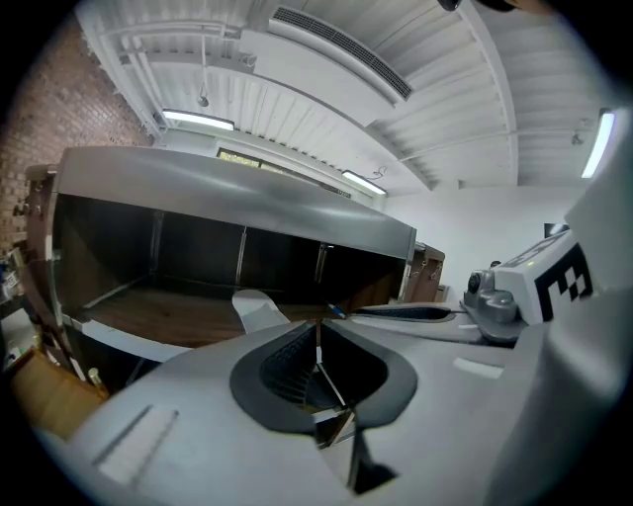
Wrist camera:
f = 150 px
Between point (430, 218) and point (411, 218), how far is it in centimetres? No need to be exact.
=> roughly 46 centimeters
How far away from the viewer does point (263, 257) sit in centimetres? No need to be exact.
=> roughly 60 centimeters
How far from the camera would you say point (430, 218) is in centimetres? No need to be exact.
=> roughly 282 centimeters
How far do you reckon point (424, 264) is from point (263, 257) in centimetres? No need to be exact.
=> roughly 58 centimeters
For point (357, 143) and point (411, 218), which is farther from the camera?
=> point (411, 218)
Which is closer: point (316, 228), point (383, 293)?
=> point (316, 228)
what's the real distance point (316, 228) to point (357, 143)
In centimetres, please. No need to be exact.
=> roughly 292 centimeters
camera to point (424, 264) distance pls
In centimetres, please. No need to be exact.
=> roughly 37 centimeters
